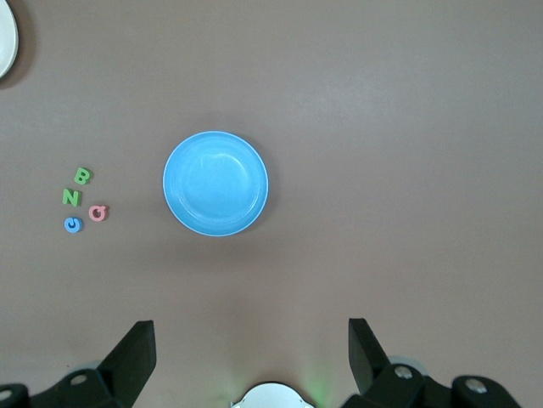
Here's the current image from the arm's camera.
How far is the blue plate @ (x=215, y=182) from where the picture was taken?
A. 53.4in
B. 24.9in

B. 24.9in

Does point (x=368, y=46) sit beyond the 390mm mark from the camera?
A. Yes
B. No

A. Yes

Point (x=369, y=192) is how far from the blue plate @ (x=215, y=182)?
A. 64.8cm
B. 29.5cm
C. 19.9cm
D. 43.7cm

B. 29.5cm

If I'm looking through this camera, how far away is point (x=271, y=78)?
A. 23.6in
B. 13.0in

A. 23.6in

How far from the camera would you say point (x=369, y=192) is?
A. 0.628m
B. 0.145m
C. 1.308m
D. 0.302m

A. 0.628m

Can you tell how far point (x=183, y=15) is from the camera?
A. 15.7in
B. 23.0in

B. 23.0in

